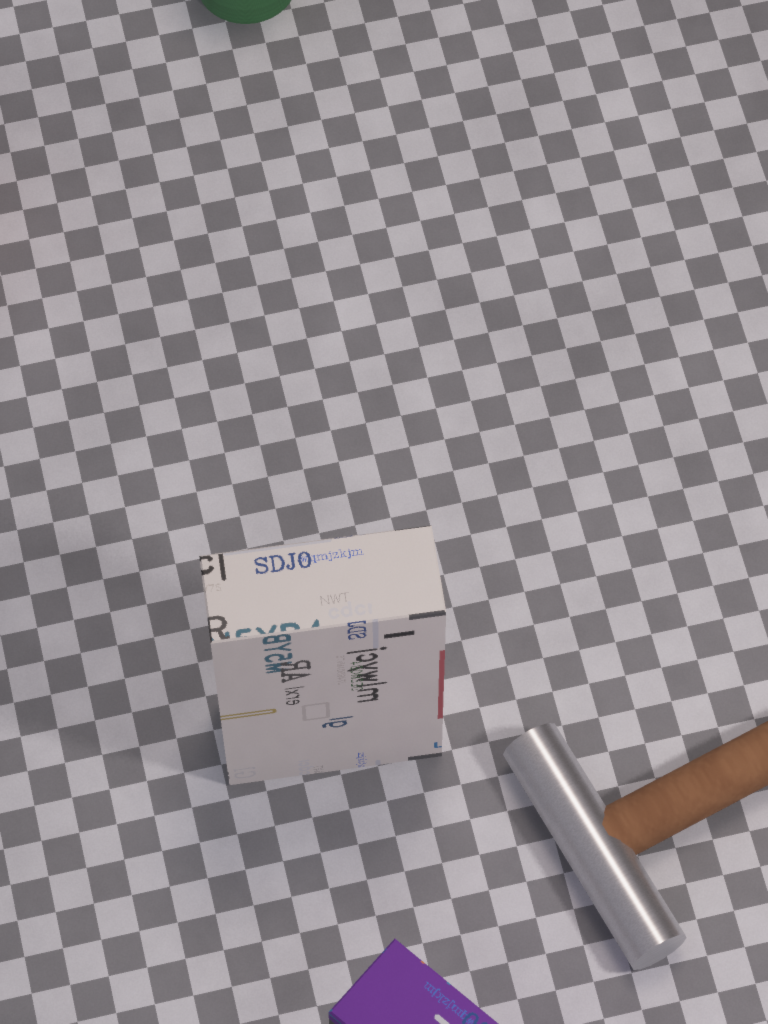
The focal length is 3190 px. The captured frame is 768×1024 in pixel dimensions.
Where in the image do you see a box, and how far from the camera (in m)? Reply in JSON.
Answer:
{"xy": [327, 653], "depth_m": 1.285}

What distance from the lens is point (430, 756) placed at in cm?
140.2

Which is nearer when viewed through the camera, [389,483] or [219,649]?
[219,649]

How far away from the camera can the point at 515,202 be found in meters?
1.53

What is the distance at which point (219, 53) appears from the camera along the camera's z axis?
1568mm

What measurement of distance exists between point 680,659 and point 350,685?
0.594 ft

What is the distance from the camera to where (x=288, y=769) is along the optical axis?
4.566 feet

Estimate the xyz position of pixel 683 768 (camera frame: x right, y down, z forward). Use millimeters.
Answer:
(129, 111, 1379)

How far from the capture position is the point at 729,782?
1373 millimetres

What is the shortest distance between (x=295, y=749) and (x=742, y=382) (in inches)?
11.24

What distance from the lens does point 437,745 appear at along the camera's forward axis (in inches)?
54.79

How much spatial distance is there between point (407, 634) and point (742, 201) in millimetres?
358

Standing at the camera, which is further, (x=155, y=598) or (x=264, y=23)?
(x=264, y=23)

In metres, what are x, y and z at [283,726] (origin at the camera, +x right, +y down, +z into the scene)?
(-0.042, 0.091, 1.347)

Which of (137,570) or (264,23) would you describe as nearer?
(137,570)

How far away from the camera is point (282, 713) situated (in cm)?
133.4

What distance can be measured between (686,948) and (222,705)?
0.750 feet

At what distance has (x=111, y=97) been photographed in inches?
61.31
